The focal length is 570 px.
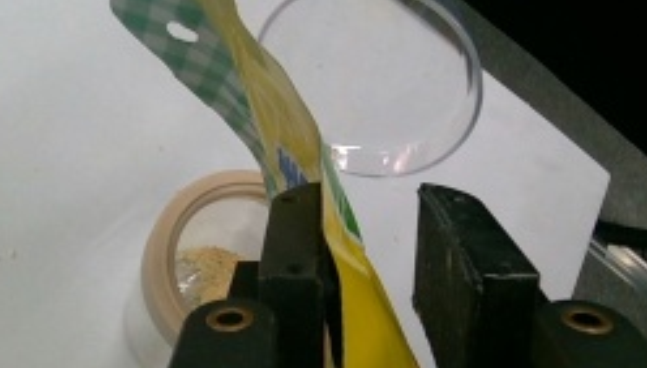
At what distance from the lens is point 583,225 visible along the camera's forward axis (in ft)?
1.391

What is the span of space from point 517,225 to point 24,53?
12.96 inches

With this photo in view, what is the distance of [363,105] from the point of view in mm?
209

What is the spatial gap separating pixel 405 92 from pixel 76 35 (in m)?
0.220

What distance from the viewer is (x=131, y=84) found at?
1.076 ft

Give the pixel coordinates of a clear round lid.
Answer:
(387, 69)

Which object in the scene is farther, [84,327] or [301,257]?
[84,327]

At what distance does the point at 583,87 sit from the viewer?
3.952 ft

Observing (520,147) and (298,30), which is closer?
(298,30)

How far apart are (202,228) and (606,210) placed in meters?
1.407

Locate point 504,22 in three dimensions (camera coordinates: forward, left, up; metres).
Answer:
(1.187, -0.371, 0.330)

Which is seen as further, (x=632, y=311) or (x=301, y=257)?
(x=632, y=311)

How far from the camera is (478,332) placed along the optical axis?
0.078 m

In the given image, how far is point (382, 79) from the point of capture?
19.9 centimetres

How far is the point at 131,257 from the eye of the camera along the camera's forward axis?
0.938 ft

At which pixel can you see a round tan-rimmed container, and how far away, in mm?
(199, 249), 301 mm

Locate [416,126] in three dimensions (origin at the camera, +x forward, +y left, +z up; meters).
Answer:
(0.203, -0.033, 0.020)

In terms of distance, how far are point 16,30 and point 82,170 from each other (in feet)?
0.300

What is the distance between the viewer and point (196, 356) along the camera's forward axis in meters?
0.066
